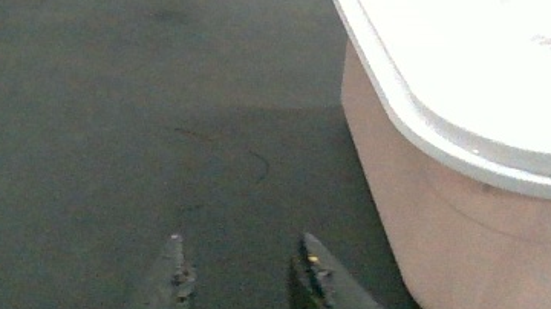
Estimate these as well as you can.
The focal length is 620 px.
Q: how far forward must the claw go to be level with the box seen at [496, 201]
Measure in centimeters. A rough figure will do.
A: 15 cm.
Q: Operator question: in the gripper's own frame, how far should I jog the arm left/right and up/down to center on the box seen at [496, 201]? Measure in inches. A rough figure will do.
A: Right by 5 in, down by 4 in.
